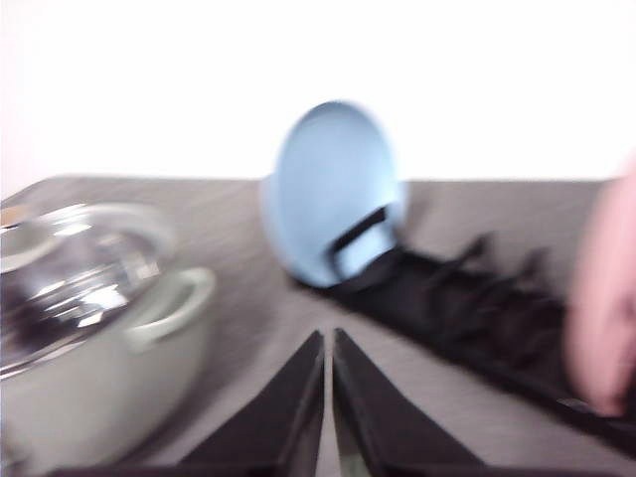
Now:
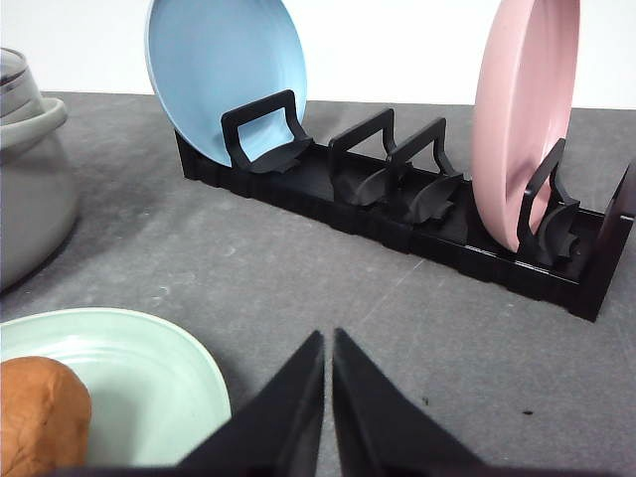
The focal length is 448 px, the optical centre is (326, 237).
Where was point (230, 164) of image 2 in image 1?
[335, 284]
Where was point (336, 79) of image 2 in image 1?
[425, 162]
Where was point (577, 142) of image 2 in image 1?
out of view
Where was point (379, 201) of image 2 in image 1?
[479, 328]
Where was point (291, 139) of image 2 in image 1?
[388, 246]
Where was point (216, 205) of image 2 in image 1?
[324, 323]
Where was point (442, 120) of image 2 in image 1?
[541, 251]
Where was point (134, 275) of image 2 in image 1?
hidden
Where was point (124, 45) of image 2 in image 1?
[230, 139]
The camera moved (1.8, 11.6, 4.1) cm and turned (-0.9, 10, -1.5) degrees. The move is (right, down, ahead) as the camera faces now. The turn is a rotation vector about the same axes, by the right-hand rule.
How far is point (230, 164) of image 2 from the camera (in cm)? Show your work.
In image 1: (335, 284)
Lens distortion: small
Corrected for the turn = (335, 284) rotated by (0.9, -10, 1.5) degrees = (255, 277)
Shift in y = 277 - 164 = 113 px
Pixels from centre = 277 - 237 = 40 px
Depth = (focal length * move down - pixels from centre * move ahead) / shift = (448 * 11.6 - 40 * 4.1) / 113 = (5196.8 - 164) / 113 = 5032.8 / 113 = 44.5 cm
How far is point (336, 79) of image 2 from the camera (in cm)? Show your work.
In image 1: (425, 162)
Lens distortion: small
Corrected for the turn = (425, 162) rotated by (0.9, -10, 1.5) degrees = (347, 158)
Shift in y = 158 - 79 = 79 px
Pixels from centre = 158 - 237 = -79 px
Depth = (focal length * move down - pixels from centre * move ahead) / shift = (448 * 11.6 - (-79) * 4.1) / 79 = (5196.8 - (-323.9)) / 79 = 5520.7 / 79 = 69.9 cm
